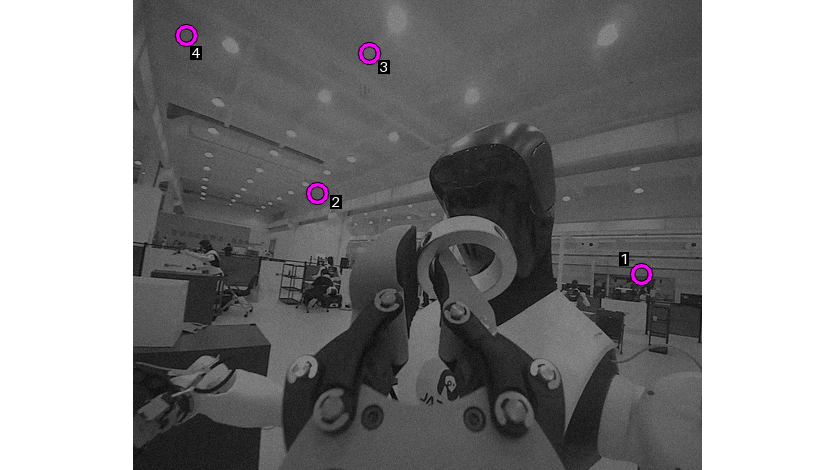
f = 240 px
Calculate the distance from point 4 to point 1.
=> Approximately 36.1 feet
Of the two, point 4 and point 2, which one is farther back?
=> Point 2
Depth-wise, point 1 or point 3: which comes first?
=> Point 3
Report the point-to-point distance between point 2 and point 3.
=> Approximately 16.4 feet
